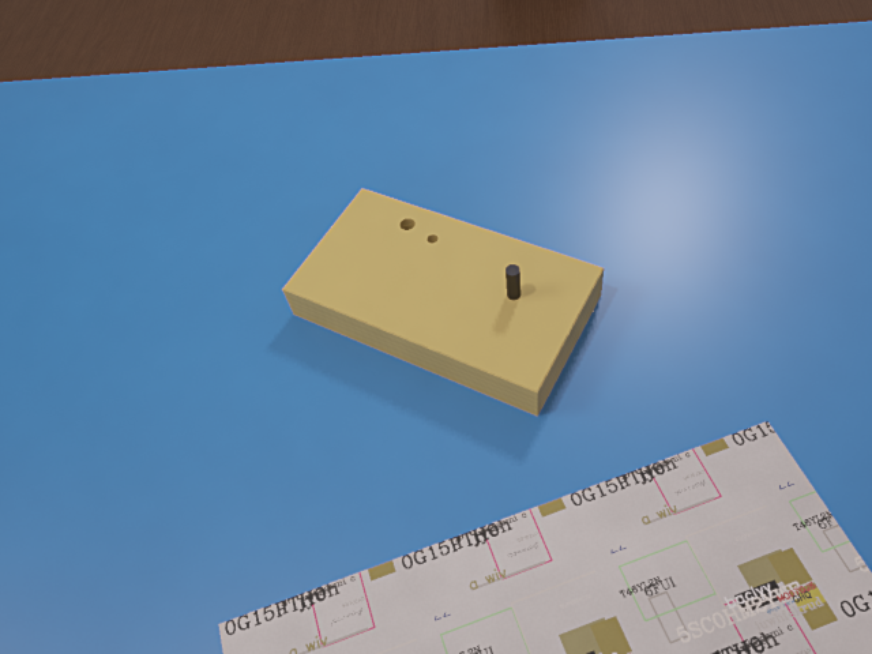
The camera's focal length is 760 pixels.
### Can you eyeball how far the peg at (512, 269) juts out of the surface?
~1.6 centimetres

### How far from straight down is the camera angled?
~35°

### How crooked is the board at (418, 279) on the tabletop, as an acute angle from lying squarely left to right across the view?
~29°

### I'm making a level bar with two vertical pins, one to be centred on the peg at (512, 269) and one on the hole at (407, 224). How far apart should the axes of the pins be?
~6.1 centimetres

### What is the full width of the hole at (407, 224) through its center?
~0.7 centimetres

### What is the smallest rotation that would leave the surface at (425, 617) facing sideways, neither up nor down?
~90°

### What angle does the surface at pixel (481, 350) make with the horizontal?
~0°

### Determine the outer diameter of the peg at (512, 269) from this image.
~0.6 centimetres

